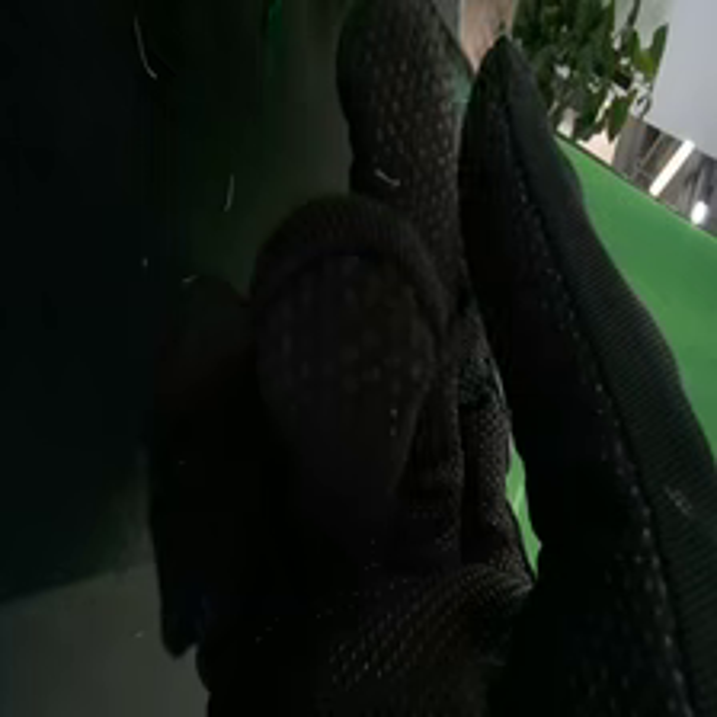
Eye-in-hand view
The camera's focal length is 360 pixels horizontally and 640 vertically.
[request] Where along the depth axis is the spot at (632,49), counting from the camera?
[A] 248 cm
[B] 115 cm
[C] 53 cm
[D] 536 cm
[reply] [A]
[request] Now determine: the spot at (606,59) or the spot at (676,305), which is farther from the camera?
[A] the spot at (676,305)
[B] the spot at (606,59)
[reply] [B]
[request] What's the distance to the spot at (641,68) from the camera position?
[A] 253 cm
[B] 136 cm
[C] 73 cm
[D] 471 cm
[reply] [A]
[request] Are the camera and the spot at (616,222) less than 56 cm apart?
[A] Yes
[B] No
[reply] [B]
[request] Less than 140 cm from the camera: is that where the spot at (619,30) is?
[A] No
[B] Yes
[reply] [A]
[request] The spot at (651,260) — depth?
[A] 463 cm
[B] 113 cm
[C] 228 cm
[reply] [B]
